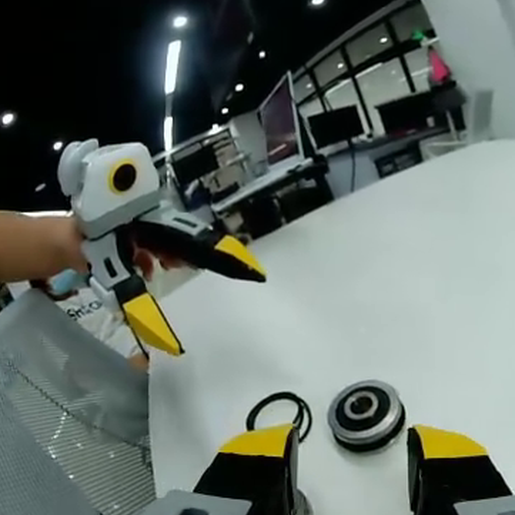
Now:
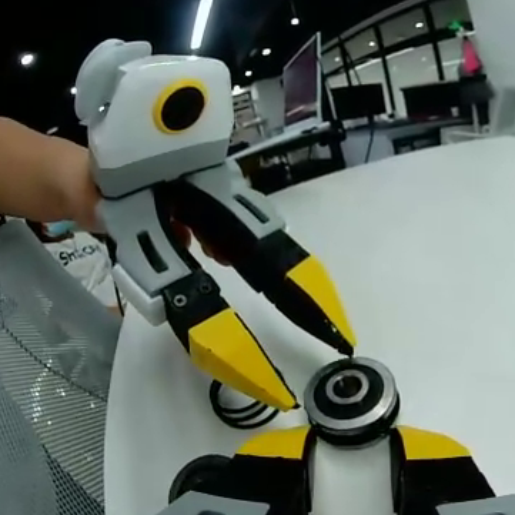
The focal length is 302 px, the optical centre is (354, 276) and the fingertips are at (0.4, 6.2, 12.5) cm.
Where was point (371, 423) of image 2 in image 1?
[386, 431]
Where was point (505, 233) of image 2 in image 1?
[487, 247]
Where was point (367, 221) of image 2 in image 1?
[358, 253]
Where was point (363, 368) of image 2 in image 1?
[372, 389]
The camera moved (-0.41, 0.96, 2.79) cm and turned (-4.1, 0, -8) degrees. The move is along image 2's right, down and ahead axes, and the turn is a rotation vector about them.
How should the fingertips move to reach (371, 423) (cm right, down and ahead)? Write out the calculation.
In image 1: (386, 431)
Lens distortion: too large to triangulate
Estimated depth ≈ 11.1 cm
Right of the camera ≈ 0.7 cm
Down from the camera ≈ 5.9 cm
Offset = (right, down, depth) − fingertips = (0.7, 5.9, 11.1) − (0.4, 6.2, 12.5) = (0.3, -0.3, -1.4) cm
Between the fingers? yes
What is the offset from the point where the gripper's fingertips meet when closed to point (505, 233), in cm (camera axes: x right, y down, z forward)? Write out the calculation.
In image 1: (487, 247)
Lens distortion: too large to triangulate
Estimated depth ≈ 26.5 cm
Right of the camera ≈ 14.7 cm
Down from the camera ≈ -4.2 cm
Offset = (right, down, depth) − fingertips = (14.7, -4.2, 26.5) − (0.4, 6.2, 12.5) = (14.3, -10.4, 14.0) cm
Between the fingers? no
